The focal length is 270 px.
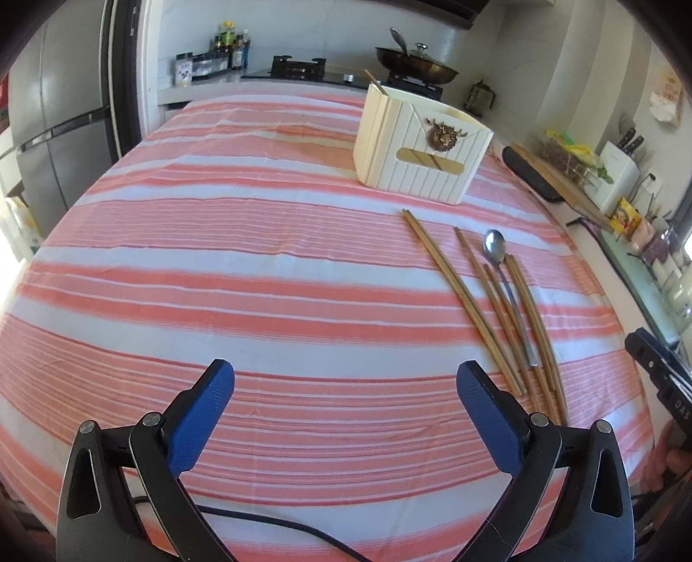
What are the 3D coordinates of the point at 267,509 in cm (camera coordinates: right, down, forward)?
(-4.1, 12.0, 10.1)

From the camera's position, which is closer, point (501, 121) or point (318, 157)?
point (318, 157)

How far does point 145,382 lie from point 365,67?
1337 mm

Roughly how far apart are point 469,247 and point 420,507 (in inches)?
10.33

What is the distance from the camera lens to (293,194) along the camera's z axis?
0.930 feet

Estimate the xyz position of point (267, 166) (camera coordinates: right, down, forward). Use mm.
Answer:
(-100, -159, 319)

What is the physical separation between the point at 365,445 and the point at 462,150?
0.329 metres

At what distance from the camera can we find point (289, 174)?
31.2 cm

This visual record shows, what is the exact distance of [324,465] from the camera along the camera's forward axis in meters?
0.126

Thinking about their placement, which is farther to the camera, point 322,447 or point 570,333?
point 570,333

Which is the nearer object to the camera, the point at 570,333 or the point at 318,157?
the point at 570,333

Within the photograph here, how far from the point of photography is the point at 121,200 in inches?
9.20

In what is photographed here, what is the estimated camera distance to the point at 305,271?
0.711ft

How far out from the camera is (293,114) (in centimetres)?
48.9

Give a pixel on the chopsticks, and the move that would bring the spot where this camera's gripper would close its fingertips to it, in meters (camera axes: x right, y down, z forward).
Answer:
(472, 310), offset (0.115, -0.013, 0.088)

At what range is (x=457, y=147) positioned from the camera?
276 mm

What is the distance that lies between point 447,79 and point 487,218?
741 millimetres

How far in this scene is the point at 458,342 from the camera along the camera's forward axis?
0.651 feet
